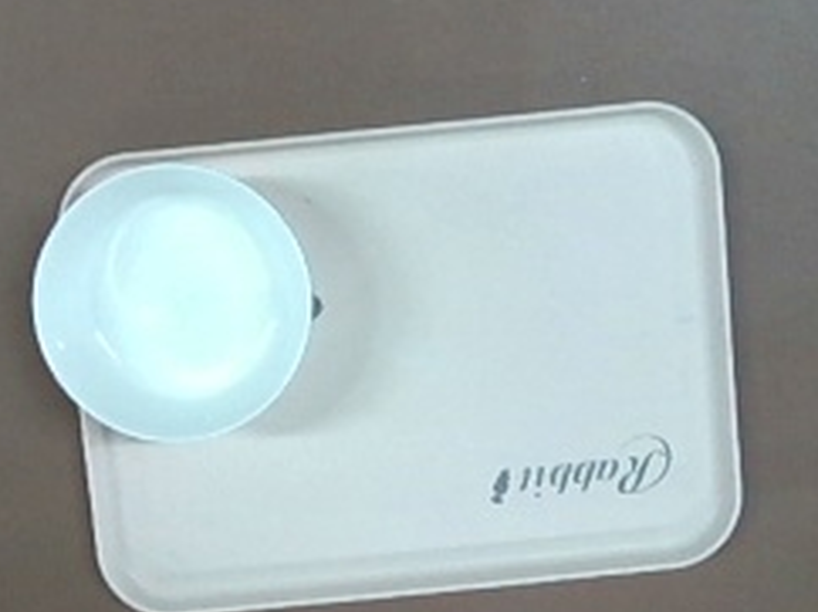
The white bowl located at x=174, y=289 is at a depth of 598 millimeters.
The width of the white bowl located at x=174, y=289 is 119 millimeters.
